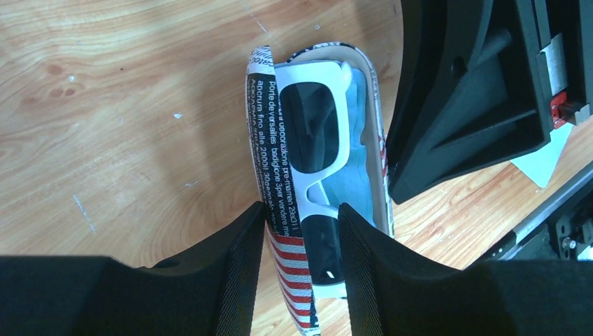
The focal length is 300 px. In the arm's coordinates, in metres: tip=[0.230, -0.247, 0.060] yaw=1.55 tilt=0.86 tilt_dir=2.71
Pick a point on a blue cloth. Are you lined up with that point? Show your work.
Blue cloth: at (347, 185)
Going straight down, the gripper lands at: (300, 208)
Error right in the picture ≈ 0.027 m
Error up in the picture ≈ 0.010 m
Picture right, in the arm's axes = (cos(yaw), sin(yaw)) = (cos(1.55), sin(1.55)) = (0.021, 1.000)
Picture up, in the arm's axes = (-sin(yaw), cos(yaw)) = (-1.000, 0.021)
Move = error right * picture right + error up * picture up = 0.027 * (0.021, 1.000) + 0.010 * (-1.000, 0.021) = (-0.009, 0.027) m
Target = tip + move = (0.230, -0.247) + (-0.009, 0.027) = (0.221, -0.220) m
Length of the move = sqrt((-0.009)^2 + 0.027^2) = 0.028 m
Lined up (within 0.02 m)? 0.028 >= 0.02, so no
